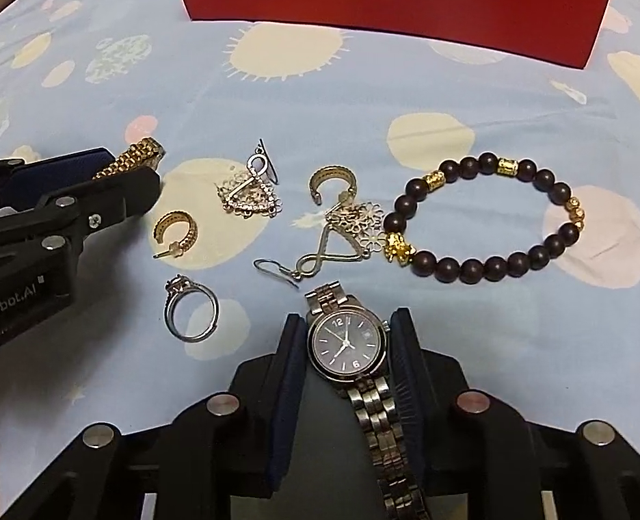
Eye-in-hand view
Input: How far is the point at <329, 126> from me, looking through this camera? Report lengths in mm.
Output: 170 millimeters
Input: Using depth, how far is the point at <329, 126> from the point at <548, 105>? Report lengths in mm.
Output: 99 millimeters
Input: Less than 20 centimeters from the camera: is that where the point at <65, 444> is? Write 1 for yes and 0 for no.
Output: 1
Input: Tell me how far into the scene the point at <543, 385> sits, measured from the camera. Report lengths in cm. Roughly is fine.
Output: 11 centimeters
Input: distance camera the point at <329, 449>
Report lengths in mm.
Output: 114 millimeters
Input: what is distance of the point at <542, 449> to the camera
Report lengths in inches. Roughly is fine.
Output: 3 inches
